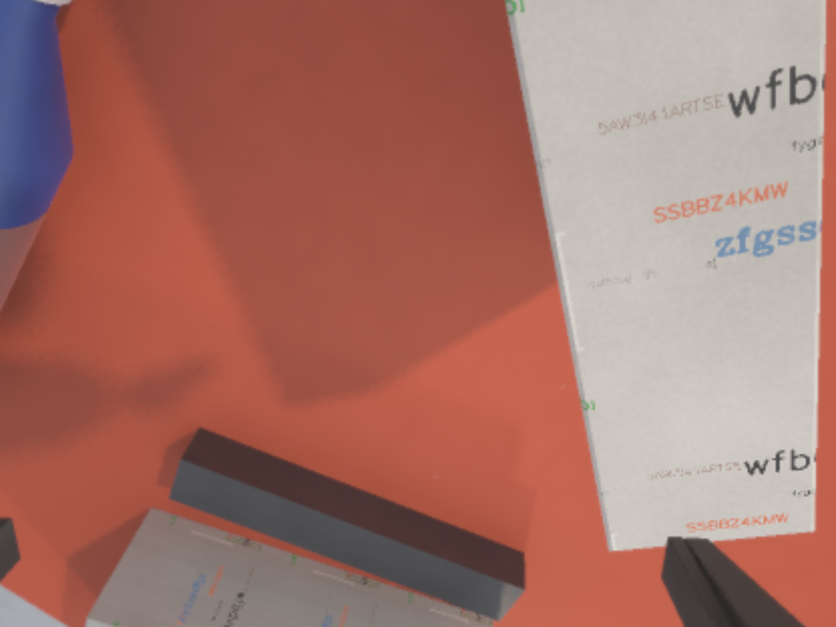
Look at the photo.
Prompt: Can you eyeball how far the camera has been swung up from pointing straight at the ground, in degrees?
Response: 30

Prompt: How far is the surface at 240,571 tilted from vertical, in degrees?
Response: 0

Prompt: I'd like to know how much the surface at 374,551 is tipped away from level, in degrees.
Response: 0

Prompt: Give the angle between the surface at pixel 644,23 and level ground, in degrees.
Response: 0

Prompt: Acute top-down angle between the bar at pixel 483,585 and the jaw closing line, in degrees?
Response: 22

